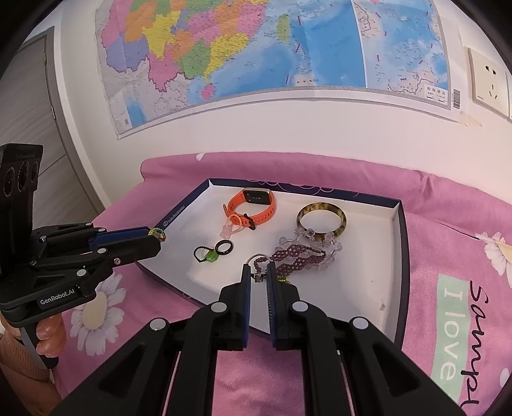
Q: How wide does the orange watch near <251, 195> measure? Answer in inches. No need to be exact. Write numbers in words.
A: Three inches.
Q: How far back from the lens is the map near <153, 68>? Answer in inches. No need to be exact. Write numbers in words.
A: Twelve inches.
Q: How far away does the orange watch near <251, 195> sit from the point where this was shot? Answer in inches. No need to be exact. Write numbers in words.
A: Eleven inches.
